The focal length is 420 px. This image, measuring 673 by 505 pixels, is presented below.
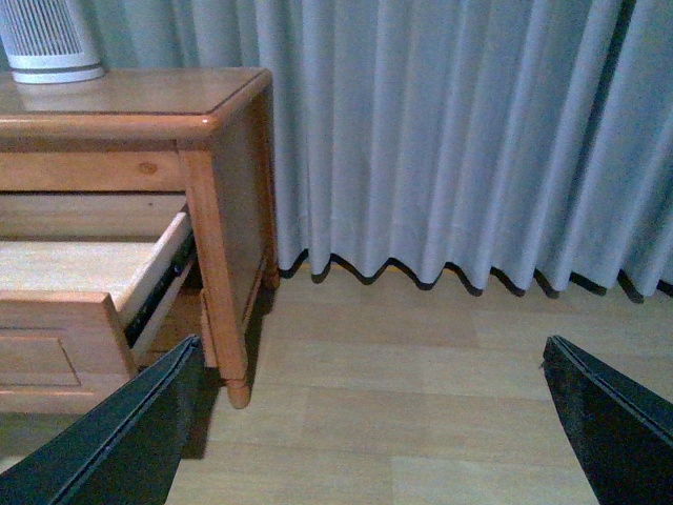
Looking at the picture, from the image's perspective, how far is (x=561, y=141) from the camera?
2.604 feet

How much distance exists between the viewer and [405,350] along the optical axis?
2.842 ft

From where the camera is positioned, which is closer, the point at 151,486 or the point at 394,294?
the point at 151,486

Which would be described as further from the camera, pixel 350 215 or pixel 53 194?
pixel 350 215

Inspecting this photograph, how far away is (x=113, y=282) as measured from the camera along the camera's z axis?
19.86 inches

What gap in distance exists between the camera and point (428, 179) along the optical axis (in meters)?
0.905

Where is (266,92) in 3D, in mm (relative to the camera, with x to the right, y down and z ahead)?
(-132, -310, 782)

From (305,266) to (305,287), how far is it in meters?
0.095

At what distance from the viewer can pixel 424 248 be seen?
39.41 inches

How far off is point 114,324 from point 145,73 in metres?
0.599

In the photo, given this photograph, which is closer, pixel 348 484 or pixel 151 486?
pixel 151 486

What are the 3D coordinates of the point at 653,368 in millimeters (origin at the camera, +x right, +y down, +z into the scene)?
(622, 218, 814)

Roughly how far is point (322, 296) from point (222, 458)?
45.7 centimetres

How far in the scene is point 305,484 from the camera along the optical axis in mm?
618

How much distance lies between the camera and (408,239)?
1.004 metres

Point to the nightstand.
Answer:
[127, 100]

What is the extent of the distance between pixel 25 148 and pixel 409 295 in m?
0.803

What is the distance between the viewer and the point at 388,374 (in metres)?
0.808
